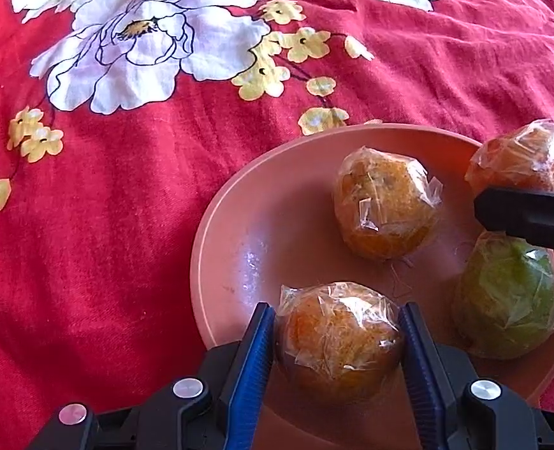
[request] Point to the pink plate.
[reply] x=246, y=248
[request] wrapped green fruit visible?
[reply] yes
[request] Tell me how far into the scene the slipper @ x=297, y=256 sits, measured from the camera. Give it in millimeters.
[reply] I don't see the slipper anywhere in the frame.
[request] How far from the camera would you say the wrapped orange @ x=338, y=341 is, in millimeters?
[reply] Roughly 99 millimetres.
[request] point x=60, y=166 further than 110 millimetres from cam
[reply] yes
